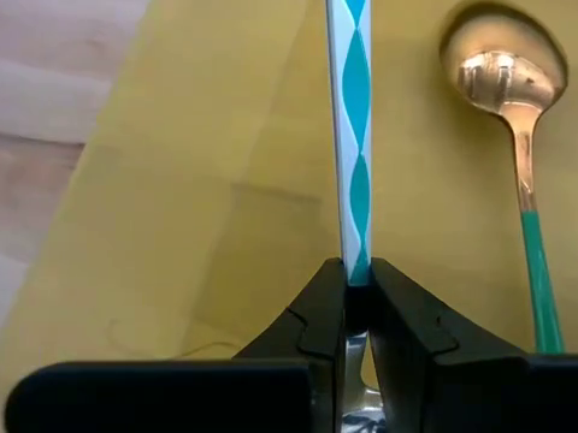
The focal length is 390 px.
What's the straight distance from the teal-and-white patterned spoon @ 347,132 over to the green handle @ 540,279 (cm)? Reply in plain English. I get 8.5 cm.
Which one is more in the foreground, the green handle @ 540,279 or the teal-and-white patterned spoon @ 347,132? Reply in plain English. Pretty sure it's the teal-and-white patterned spoon.
Next, the distance between the surface at 117,87 and the surface at 252,309. I need it in cm. Reply in plain English. Best guess: 12.3 cm.
Find the depth of the surface at 84,278. I need it in cm. Reply in plain English. That's 17.0 cm.
What's the range from the camera to the surface at 226,73 (cm)? Reply in plain English. It's roughly 17.6 cm from the lens.
Estimate the depth separation of the surface at 49,134 relative to the surface at 252,309. I need it in cm. Reply in plain English. Depth difference is 4.4 cm.
How far into the scene is the surface at 489,320, counting from the camera (cm)? Reply in plain English. It's roughly 12.8 cm from the lens.
How far from the camera would you say the surface at 46,72 is (cm)? Reply in plain English. It's roughly 20.2 cm from the lens.
